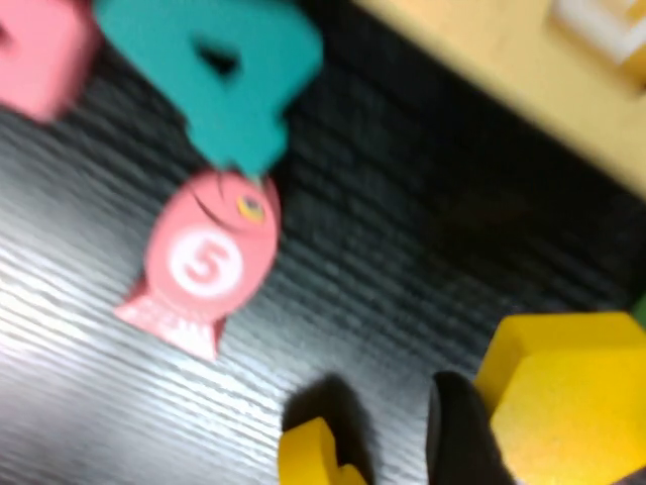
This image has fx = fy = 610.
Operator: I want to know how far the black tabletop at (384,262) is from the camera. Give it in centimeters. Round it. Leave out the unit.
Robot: 14
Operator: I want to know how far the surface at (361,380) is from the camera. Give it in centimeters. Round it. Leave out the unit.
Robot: 16
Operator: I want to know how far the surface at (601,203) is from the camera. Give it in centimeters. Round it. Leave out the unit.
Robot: 13
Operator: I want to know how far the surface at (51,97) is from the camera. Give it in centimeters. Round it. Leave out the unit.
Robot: 11
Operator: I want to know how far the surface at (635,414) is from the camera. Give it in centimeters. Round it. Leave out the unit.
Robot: 10
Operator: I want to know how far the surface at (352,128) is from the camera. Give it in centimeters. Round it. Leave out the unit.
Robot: 12
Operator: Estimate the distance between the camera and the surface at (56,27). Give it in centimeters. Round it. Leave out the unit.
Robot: 10
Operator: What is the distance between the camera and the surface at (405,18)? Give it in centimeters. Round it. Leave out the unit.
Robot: 11
